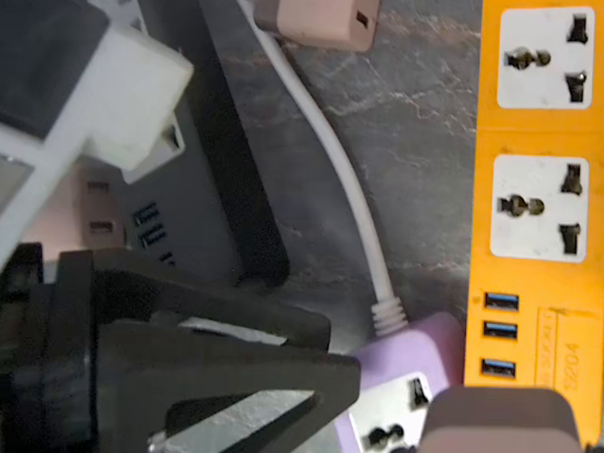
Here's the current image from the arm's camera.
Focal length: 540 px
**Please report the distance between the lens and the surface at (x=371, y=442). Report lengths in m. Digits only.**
0.211

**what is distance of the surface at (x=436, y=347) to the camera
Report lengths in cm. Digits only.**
19.7

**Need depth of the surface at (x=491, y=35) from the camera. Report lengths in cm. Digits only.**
18.2

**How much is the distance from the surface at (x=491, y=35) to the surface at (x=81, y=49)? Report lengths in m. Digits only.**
0.122

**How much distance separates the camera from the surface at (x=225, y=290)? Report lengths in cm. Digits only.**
21.5

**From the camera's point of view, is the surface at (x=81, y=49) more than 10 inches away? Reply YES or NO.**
NO.

